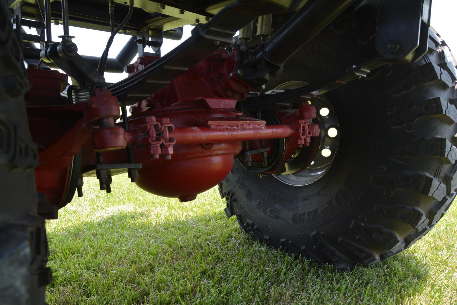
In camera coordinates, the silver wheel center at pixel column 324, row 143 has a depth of 247.0 cm.
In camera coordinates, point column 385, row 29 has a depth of 180.6 cm.
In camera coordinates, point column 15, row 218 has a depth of 118.9 cm.
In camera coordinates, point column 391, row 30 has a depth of 178.4 cm.
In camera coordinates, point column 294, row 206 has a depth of 255.1 cm.
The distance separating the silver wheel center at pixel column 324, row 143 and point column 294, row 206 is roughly 36.3 cm.
